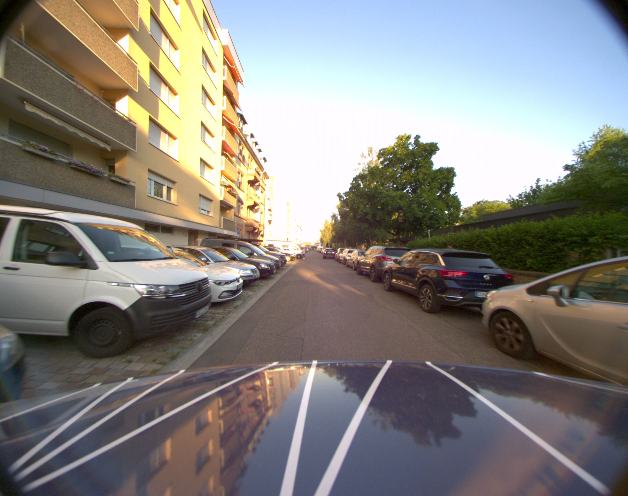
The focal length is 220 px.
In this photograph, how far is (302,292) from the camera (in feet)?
27.0

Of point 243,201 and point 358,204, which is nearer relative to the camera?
point 358,204

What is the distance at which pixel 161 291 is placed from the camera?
3.23 metres

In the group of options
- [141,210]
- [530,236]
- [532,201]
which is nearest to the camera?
[530,236]

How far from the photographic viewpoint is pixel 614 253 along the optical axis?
5.97m

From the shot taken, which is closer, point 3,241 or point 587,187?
point 3,241

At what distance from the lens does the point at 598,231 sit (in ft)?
20.7

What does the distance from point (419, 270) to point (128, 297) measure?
5.91 meters

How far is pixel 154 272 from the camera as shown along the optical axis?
362cm

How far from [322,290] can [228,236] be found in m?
18.0

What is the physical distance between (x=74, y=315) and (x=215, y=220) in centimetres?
1782

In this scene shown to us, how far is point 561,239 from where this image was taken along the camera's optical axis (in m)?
6.99

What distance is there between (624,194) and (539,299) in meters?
9.78

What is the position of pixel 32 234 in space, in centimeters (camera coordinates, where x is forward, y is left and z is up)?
(296, 379, 21)

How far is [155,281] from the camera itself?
3.38 metres

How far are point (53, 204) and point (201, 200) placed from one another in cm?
1098

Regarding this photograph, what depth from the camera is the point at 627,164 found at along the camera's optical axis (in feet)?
26.2

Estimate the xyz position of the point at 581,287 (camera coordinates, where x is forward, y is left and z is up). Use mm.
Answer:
(2381, -2876, -400)

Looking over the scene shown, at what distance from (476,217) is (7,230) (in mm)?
87593

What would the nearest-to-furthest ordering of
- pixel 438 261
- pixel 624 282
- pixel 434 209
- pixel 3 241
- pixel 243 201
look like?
pixel 624 282, pixel 3 241, pixel 438 261, pixel 434 209, pixel 243 201

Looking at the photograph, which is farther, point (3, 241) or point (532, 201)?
point (532, 201)

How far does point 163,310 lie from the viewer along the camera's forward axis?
3179mm

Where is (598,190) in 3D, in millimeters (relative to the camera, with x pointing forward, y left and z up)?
(7956, -10210, 2160)
